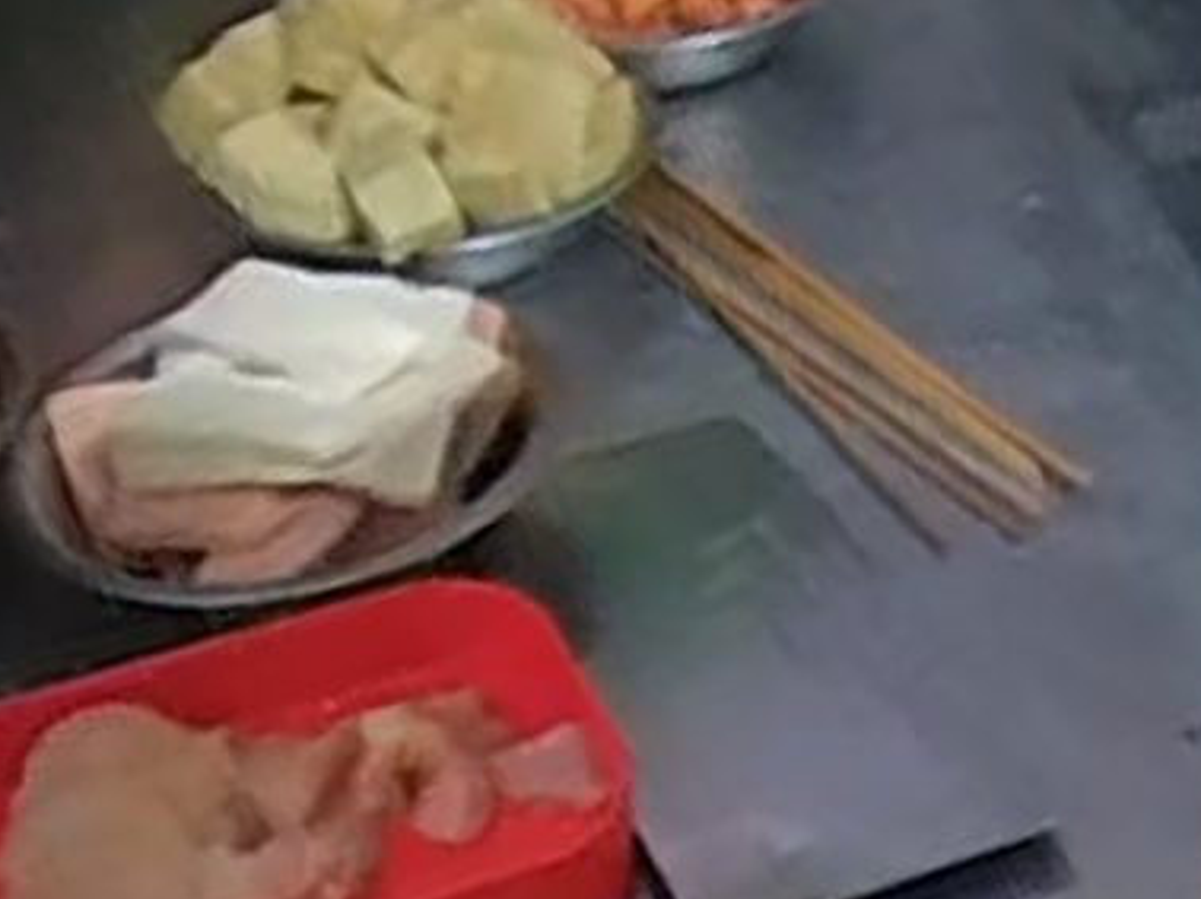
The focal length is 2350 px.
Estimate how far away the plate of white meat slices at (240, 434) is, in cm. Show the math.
Edges: (17, 441), (531, 438)
True size ~ 15.1 cm
Size in pixels = sqrt((531 - 17)**2 + (441 - 438)**2) = 514 px
Distance from the camera = focal length * true size / size in pixels = 2350 * 15.1 / 514 = 69.0 cm
